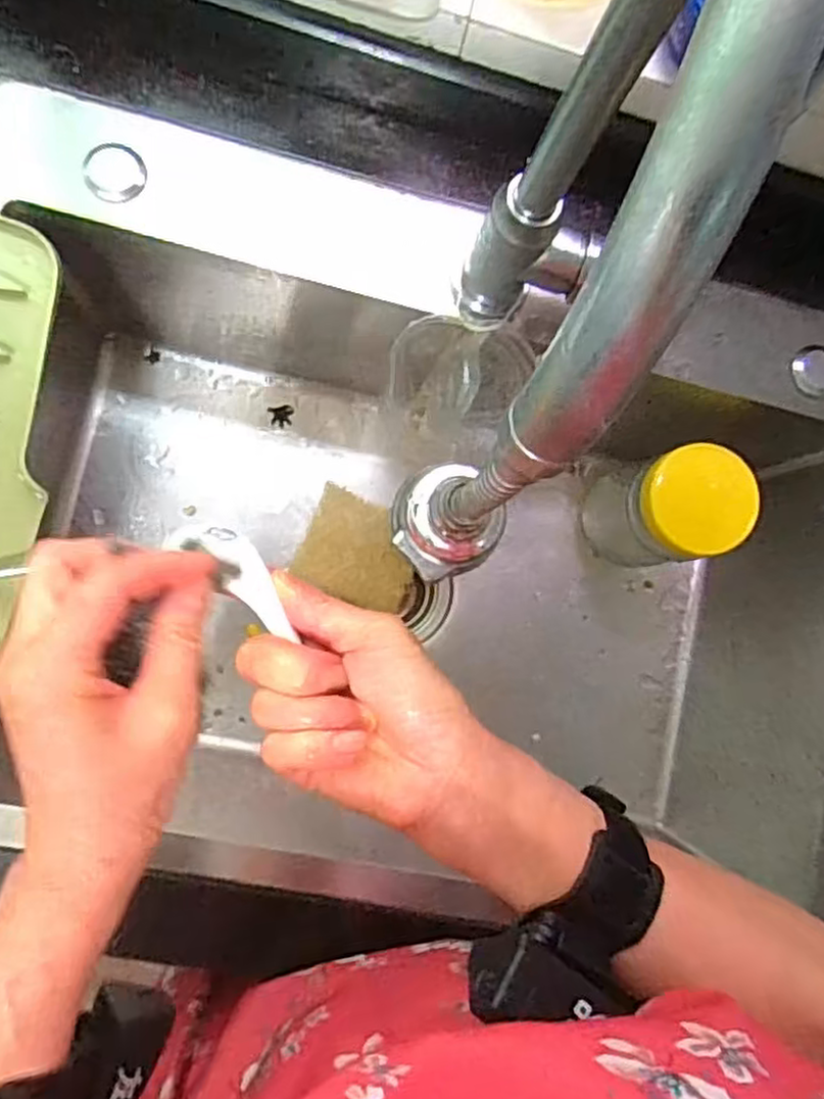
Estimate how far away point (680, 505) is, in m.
0.554
